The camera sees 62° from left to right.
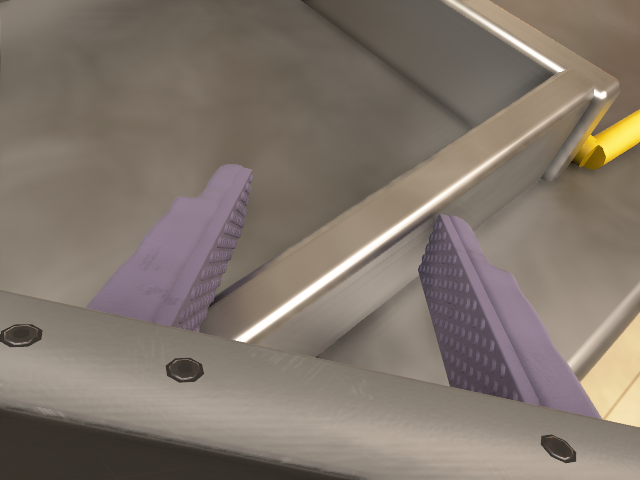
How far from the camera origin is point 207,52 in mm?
302

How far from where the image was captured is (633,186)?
0.28 m

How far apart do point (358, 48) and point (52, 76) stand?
0.561 feet

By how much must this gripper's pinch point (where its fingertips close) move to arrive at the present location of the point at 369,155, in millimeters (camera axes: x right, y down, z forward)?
(19, -36, 82)

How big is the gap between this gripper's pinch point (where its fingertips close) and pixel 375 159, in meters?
0.09

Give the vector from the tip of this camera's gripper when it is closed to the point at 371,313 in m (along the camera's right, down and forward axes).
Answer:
(0.014, 0.036, 0.030)

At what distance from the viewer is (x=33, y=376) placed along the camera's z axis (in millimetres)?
61

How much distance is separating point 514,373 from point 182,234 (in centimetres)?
7.8

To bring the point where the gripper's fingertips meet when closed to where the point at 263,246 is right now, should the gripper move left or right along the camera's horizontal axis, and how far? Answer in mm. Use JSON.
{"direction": "left", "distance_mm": 31}

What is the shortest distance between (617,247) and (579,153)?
5.3 cm

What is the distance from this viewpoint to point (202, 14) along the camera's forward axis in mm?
322

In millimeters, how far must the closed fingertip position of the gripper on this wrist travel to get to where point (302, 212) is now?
59

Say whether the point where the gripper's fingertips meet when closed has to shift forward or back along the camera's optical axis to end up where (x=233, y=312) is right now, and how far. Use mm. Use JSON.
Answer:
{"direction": "back", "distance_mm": 37}

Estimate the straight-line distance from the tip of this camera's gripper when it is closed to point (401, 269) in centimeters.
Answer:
3.4

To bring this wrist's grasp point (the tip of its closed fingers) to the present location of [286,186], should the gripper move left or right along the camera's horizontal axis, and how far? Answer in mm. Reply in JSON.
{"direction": "left", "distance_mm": 22}

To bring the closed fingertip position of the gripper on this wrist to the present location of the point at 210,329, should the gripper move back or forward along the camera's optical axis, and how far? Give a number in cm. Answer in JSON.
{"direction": "back", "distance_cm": 4.0}

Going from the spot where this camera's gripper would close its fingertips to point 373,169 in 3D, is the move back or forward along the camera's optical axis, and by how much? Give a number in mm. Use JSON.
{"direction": "forward", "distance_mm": 77}

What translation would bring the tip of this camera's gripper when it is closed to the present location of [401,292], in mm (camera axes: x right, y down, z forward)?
(28, 28, 37)

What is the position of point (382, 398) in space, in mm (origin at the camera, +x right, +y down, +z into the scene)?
(8, 21, 72)

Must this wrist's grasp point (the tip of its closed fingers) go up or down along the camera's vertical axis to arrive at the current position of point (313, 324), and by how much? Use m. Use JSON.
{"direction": "down", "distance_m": 0.034}
